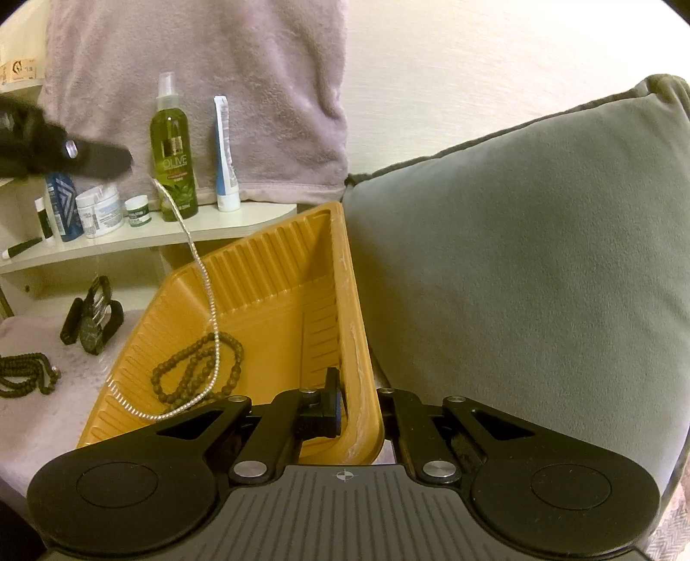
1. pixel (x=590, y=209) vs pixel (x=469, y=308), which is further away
Pixel (x=469, y=308).
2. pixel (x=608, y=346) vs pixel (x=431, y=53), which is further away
Pixel (x=431, y=53).
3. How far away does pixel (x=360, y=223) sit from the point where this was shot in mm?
298 mm.
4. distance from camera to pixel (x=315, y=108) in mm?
327 mm.
